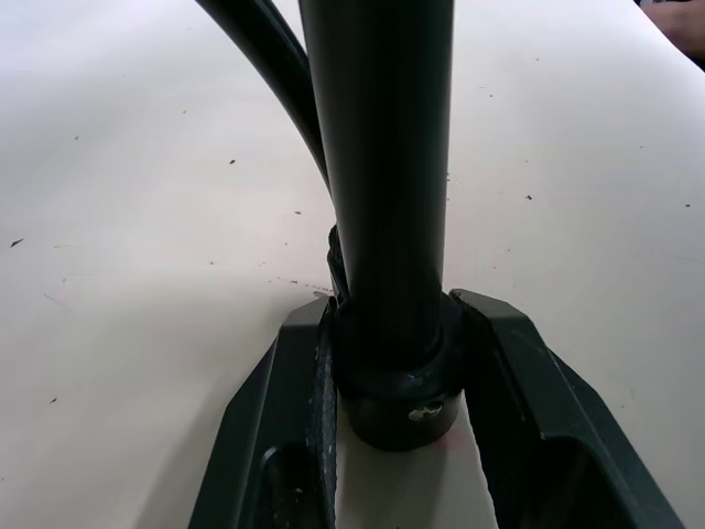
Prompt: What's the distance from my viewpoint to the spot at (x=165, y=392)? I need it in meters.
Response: 0.104 meters or so.

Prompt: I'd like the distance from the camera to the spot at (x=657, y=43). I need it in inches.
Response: About 9.5 inches.

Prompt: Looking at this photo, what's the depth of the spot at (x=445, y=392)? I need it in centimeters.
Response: The spot at (x=445, y=392) sits about 7.6 centimeters away.

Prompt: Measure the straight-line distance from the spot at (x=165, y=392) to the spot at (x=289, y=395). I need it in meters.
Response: Somewhere around 0.056 meters.

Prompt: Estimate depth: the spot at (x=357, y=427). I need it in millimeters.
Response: Estimated at 89 millimeters.

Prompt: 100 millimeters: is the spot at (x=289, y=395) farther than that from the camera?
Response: no

